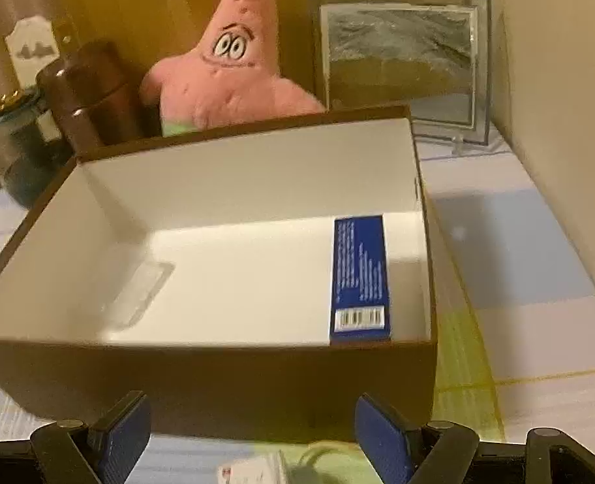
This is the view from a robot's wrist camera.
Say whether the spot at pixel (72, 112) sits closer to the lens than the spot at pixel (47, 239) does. no
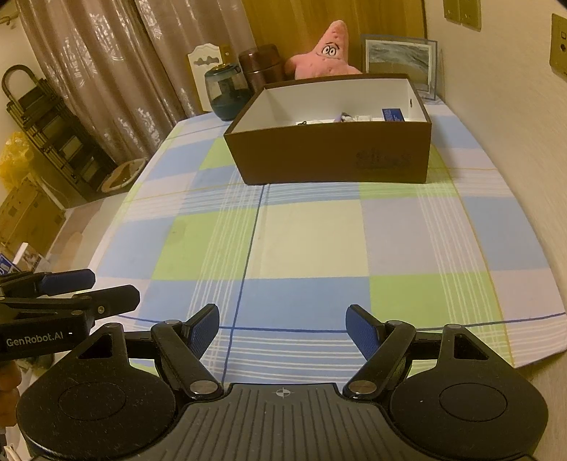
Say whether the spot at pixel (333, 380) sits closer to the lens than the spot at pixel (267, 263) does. yes
